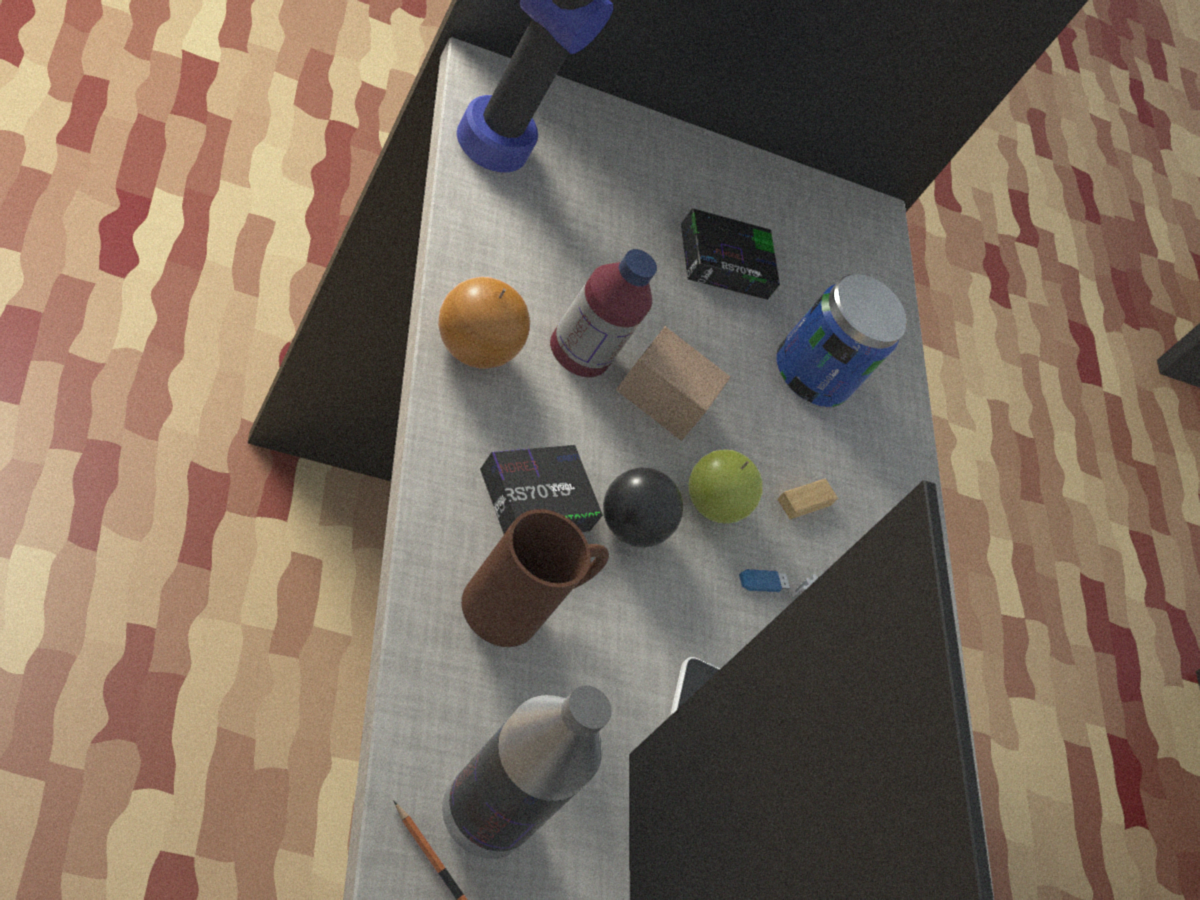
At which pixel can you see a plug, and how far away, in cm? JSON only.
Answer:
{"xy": [763, 580], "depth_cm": 140.4}

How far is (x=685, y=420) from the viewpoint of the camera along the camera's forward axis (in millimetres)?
1445

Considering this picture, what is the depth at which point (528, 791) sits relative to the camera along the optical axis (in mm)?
1075

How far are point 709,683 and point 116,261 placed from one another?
4.842 ft

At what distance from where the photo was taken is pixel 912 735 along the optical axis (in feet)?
2.699

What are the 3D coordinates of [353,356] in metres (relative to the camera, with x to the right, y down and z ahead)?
(-0.308, -0.117, 2.039)

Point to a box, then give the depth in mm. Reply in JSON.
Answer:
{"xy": [540, 485], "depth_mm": 1331}

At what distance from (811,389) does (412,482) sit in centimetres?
42.6

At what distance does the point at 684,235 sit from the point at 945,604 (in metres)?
0.837

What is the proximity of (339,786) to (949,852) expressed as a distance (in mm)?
1319

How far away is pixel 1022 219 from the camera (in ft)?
10.679

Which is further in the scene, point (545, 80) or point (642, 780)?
point (545, 80)

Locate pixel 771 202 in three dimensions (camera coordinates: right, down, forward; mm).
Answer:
(179, -258, 1705)

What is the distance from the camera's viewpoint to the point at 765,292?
1.607 meters

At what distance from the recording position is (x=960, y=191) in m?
3.217

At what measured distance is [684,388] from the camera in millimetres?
1430

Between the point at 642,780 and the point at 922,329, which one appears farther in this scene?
the point at 922,329

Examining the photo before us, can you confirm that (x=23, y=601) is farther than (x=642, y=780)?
Yes

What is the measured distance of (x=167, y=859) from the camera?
184.2cm
